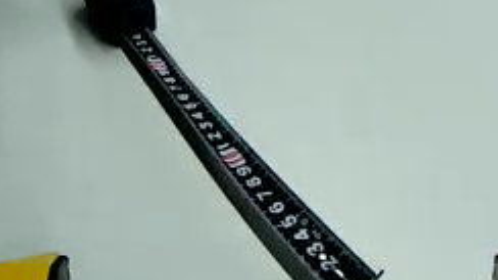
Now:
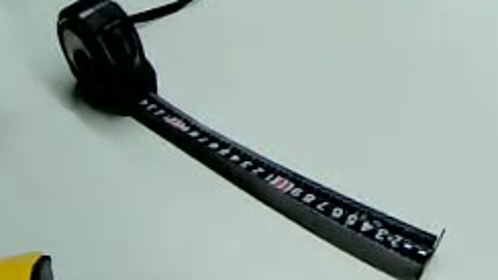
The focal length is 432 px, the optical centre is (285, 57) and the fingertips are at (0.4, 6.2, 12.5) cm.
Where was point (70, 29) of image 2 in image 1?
out of view
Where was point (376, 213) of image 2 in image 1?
[318, 222]
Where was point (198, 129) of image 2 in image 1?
[177, 76]
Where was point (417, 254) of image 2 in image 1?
out of view
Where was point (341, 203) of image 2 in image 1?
[286, 197]
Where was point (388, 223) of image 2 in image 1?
[327, 238]
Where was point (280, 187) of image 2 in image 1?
[229, 160]
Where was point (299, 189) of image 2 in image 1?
[248, 167]
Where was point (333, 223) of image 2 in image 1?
[265, 221]
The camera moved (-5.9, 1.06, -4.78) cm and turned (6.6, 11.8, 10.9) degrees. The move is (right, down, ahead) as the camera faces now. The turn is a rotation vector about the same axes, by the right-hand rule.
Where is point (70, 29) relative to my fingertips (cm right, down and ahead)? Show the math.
Same point in image 1: out of view, so can't triangulate
Depth ≈ 31.0 cm
Right of the camera ≈ -16.9 cm
Down from the camera ≈ -2.2 cm
From the fingertips = (right, down, depth) − fingertips = (-16.9, -2.2, 31.0) − (0.4, 6.2, 12.5) = (-17.3, -8.4, 18.5) cm
Between the fingers? no
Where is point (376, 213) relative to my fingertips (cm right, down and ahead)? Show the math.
Same point in image 1: (318, 222)
Lens distortion: large, but it mostly cancels out here
With the camera's turn undone = (318, 222) rotated by (-6.6, -11.8, -10.9) degrees = (266, 280)
Shift in x = 266 − 376 = -110 px
Pixels from centre = 266 − 285 = -19 px
Depth = (focal length × move right − pixels from centre × move ahead) / shift = (432 × (-5.9) − (-19) × (-4.78)) / (-110) = (-2548.8 − 90.82) / (-110) = -2639.62 / (-110) = 24.0 cm
Right of the camera ≈ 5.4 cm
Down from the camera ≈ 9.2 cm
From the fingertips = (right, down, depth) − fingertips = (5.4, 9.2, 24.0) − (0.4, 6.2, 12.5) = (5.0, 3.0, 11.5) cm
Between the fingers? no
